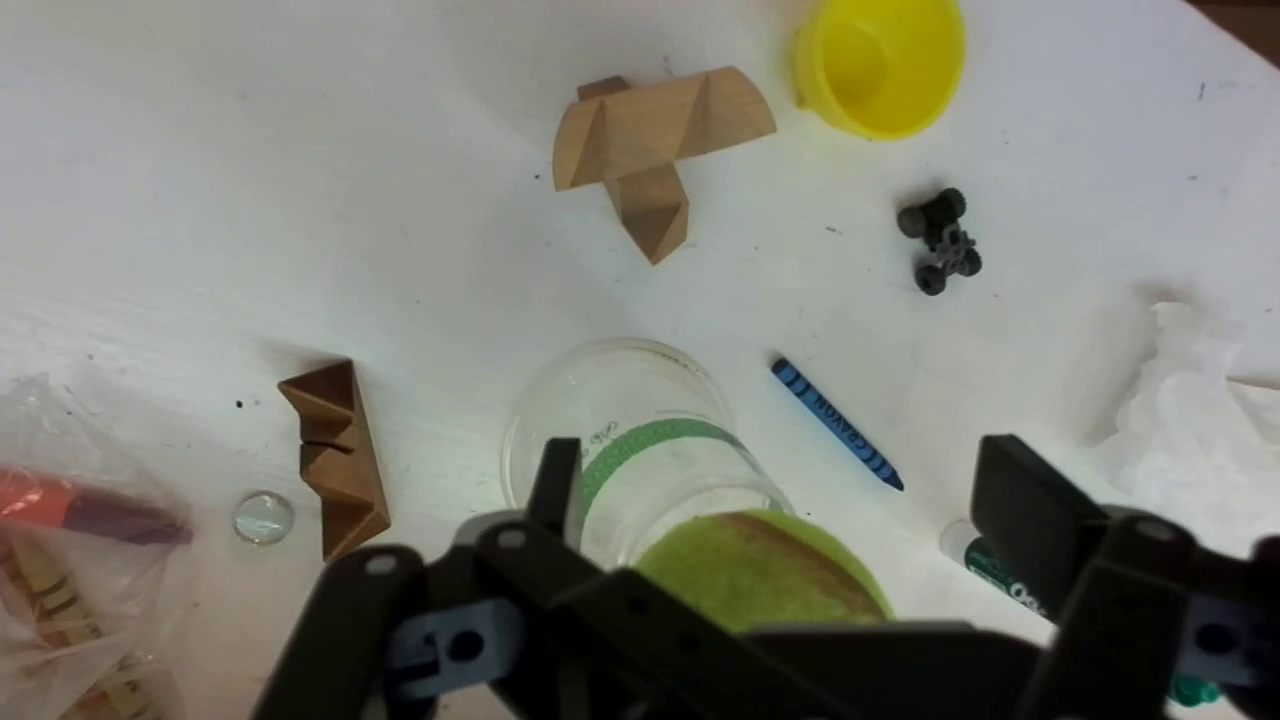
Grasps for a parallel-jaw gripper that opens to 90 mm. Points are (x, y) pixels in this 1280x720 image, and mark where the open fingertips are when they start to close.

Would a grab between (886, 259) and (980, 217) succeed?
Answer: Yes

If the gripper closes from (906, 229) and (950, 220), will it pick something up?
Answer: No

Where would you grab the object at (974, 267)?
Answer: [[887, 264], [981, 220]]

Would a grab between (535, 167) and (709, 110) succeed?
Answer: No

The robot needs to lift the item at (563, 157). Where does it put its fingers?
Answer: [[582, 223], [667, 52]]

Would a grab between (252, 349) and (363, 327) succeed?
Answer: No

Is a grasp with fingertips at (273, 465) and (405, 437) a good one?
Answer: Yes

